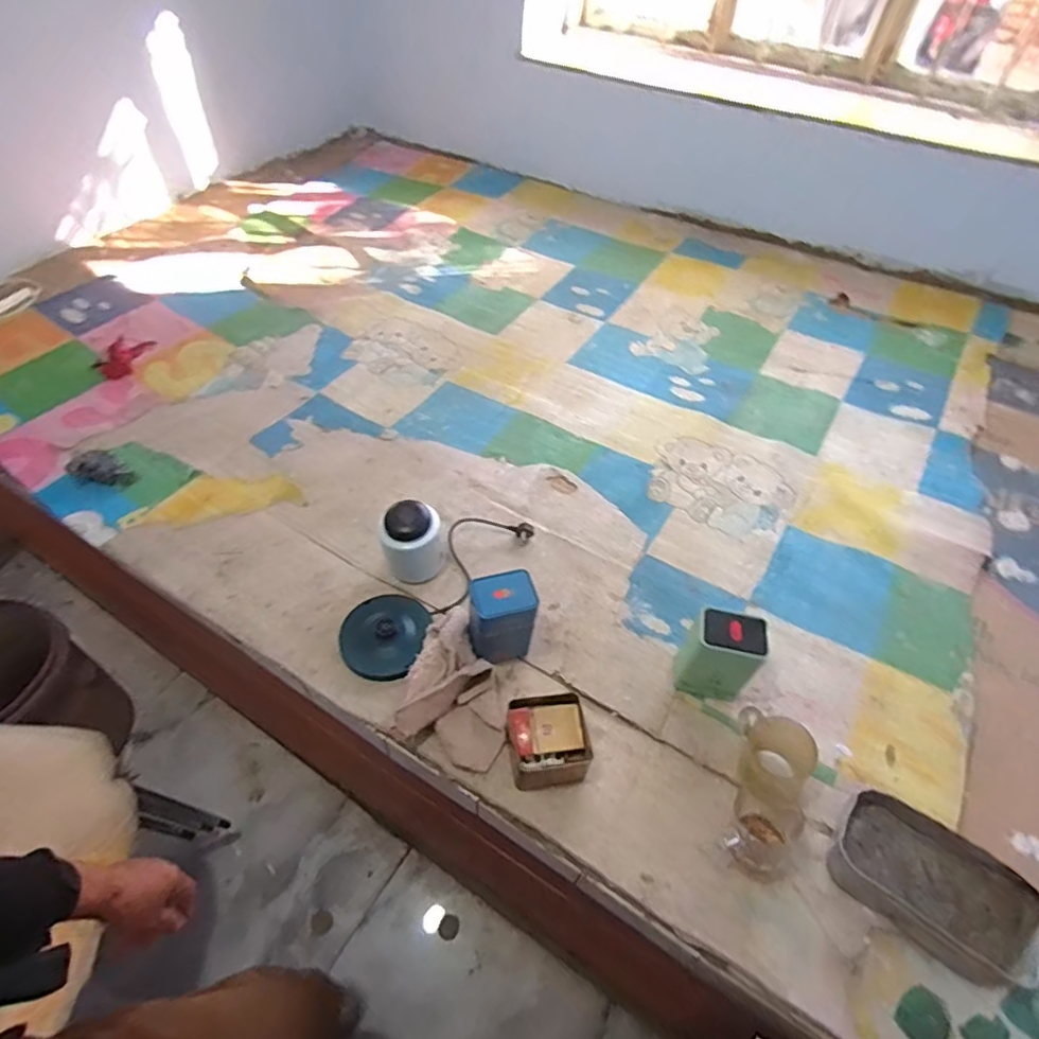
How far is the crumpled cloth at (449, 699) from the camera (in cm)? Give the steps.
Edge pixels: (464, 606), (464, 770)
True span ≈ 22.4 cm
Apparent span = 770 − 606 = 164 px
Focal length ≈ 600 px
Distance = focal length × true span / apparent span = 600 × 22.4 / 164 = 82.0 cm
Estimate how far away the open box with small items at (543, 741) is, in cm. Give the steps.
Edge pixels: (548, 694), (548, 788)
True span ≈ 12.2 cm
Apparent span = 788 − 694 = 94 px
Distance = focal length × true span / apparent span = 600 × 12.2 / 94 = 77.9 cm
